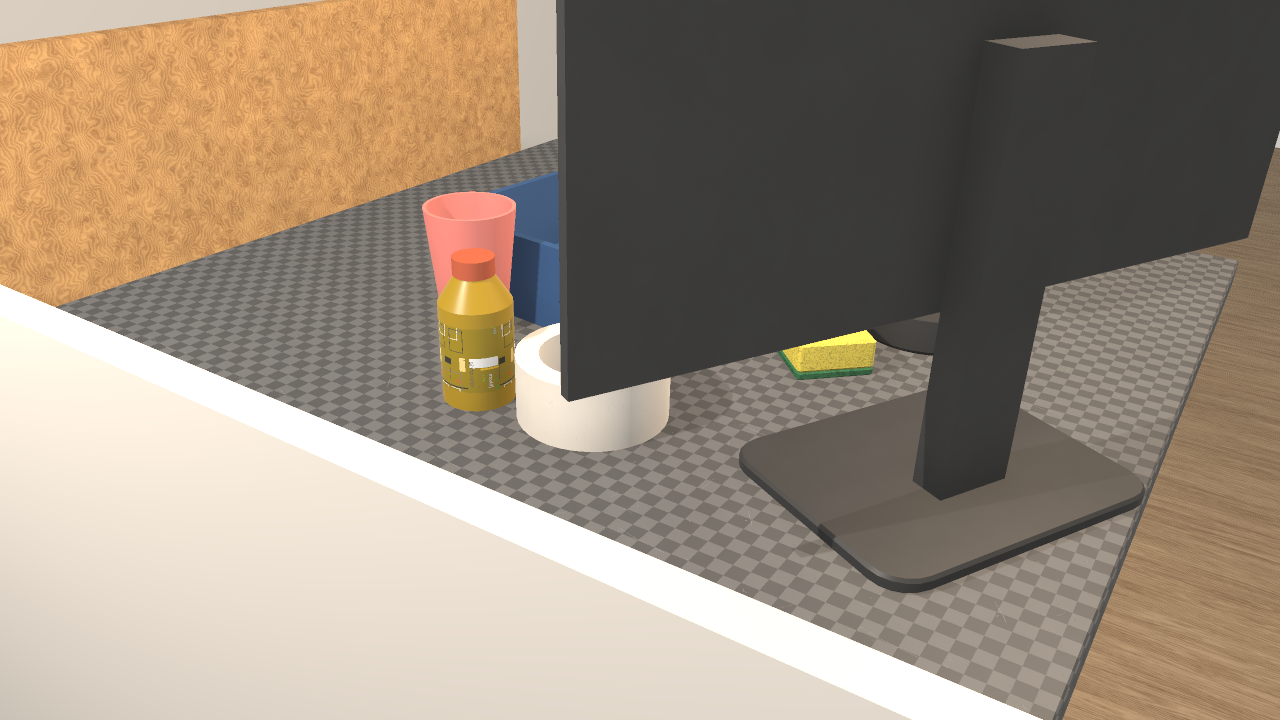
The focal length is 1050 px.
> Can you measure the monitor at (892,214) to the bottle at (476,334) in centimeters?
~30.2 centimeters
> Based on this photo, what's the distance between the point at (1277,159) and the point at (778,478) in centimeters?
~457.7 centimeters
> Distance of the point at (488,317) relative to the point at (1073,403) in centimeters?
~43.6 centimeters
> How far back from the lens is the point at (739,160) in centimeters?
~49.8 centimeters
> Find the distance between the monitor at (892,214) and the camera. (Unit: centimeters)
~56.2 centimeters
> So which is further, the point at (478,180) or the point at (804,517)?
the point at (478,180)
